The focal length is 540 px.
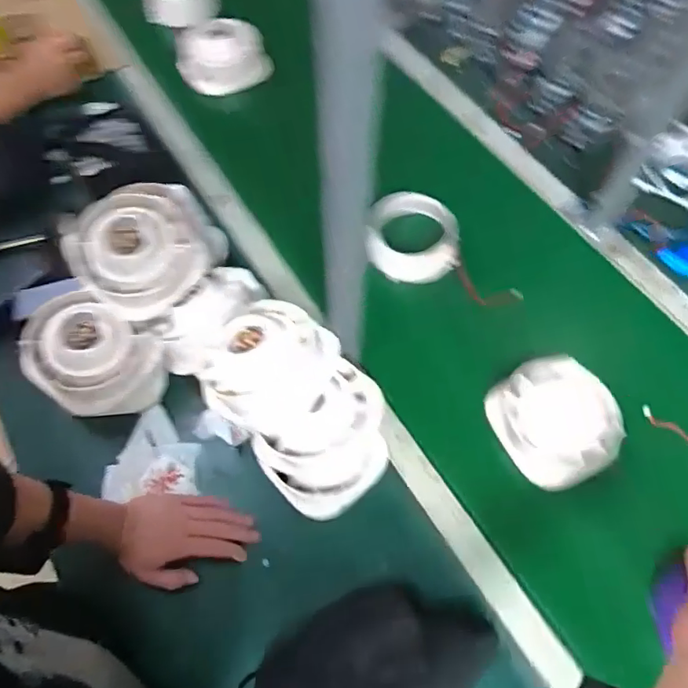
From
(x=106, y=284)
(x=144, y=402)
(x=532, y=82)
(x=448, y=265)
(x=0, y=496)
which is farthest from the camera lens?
(x=532, y=82)

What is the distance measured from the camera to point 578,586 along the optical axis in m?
0.72

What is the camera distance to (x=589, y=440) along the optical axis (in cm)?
63.2

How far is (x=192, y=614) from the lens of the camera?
586 mm

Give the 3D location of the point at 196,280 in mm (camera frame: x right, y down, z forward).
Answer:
(-180, -77, 659)

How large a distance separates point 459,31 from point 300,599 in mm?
920

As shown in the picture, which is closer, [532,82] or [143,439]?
[143,439]

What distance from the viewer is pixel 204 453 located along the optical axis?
0.67 meters

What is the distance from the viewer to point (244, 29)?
0.92m

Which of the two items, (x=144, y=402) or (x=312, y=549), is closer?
(x=312, y=549)

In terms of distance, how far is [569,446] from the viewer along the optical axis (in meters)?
0.64

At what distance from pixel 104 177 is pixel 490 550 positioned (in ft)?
2.41

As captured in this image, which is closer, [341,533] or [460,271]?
[341,533]

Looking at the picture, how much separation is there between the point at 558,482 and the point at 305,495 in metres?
0.30

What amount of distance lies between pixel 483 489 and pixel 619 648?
0.824ft

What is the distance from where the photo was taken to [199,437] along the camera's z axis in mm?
673

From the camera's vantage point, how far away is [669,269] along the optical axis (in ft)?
2.51

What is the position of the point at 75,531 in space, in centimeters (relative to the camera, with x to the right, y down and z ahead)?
(-28.6, 19.9, 57.4)

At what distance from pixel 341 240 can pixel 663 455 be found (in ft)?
2.12

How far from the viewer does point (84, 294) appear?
0.65 metres

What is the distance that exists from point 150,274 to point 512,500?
593mm

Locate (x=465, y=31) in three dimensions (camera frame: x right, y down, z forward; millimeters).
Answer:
(209, -538, 925)

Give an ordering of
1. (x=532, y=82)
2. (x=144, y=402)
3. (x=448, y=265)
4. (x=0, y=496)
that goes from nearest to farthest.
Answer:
(x=0, y=496), (x=144, y=402), (x=448, y=265), (x=532, y=82)
